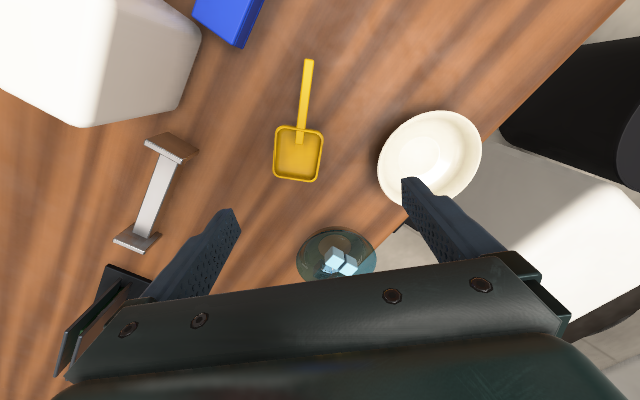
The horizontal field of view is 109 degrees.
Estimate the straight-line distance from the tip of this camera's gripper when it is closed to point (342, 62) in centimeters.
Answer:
16.8

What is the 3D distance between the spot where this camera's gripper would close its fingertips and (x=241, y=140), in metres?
0.167

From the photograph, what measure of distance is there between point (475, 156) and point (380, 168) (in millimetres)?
101

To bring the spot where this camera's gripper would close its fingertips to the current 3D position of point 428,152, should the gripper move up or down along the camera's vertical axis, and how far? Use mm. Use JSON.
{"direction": "up", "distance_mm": 60}

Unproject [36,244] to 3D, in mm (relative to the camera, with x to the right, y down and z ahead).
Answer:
(-425, 67, 344)

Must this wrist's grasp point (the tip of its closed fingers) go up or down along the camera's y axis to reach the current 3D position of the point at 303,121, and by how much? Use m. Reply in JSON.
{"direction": "up", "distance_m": 0.089}

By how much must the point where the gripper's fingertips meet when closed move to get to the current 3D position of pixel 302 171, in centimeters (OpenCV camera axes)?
(-1.9, -4.0, 13.3)

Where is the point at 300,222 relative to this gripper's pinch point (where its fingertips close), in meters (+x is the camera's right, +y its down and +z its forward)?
(-0.025, 0.028, 0.172)

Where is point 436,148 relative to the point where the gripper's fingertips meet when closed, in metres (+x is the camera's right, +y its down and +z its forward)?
(0.139, -0.064, 0.115)

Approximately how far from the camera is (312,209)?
31.5 centimetres

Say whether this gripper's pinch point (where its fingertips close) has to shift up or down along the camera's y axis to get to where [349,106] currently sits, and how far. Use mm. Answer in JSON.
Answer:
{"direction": "up", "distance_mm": 108}

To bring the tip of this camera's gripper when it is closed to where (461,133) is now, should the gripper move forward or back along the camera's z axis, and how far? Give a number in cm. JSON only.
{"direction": "forward", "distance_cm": 9.5}

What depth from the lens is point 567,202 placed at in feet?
1.678

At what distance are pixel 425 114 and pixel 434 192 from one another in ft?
0.330

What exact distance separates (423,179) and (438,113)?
0.280ft

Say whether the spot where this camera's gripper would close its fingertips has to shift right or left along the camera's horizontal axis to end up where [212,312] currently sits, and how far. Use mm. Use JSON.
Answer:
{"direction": "left", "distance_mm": 27}

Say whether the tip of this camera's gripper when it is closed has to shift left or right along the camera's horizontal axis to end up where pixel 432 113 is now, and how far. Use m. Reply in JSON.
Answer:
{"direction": "right", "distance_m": 0.112}

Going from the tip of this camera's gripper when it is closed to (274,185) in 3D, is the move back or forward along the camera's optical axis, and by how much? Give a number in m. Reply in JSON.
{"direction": "forward", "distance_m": 0.145}

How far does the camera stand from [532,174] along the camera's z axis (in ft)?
2.001

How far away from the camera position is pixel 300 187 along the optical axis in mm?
299
